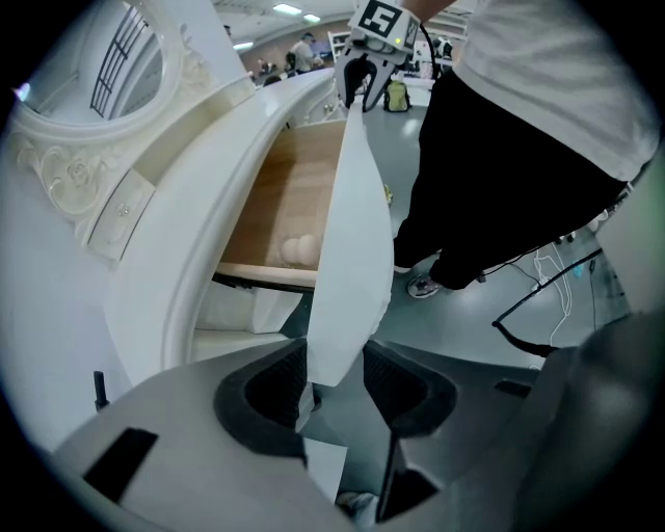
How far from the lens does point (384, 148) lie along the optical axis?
4.126ft

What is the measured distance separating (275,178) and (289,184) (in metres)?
0.048

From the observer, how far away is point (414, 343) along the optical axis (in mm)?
697

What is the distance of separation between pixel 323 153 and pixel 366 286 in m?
0.326

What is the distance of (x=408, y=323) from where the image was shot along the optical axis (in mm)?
736

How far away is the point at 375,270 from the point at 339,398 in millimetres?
862

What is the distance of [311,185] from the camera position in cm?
28.7

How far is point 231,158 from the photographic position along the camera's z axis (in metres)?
0.138

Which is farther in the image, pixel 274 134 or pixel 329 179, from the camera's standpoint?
pixel 329 179

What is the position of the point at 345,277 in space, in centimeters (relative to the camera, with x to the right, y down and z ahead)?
(0.7, 0.9, 9.7)

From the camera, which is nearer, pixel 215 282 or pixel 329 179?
pixel 215 282

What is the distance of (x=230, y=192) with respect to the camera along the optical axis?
0.394 ft

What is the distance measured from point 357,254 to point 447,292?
917 mm

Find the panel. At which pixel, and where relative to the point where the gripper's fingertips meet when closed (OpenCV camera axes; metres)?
[348, 260], offset (0.001, -0.056, -0.011)

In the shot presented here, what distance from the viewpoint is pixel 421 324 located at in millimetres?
724

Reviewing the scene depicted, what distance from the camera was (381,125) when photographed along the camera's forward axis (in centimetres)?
141.7

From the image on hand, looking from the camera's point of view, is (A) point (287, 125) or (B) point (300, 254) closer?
(B) point (300, 254)

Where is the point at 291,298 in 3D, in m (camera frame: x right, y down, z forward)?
(-0.079, 0.064, 0.276)
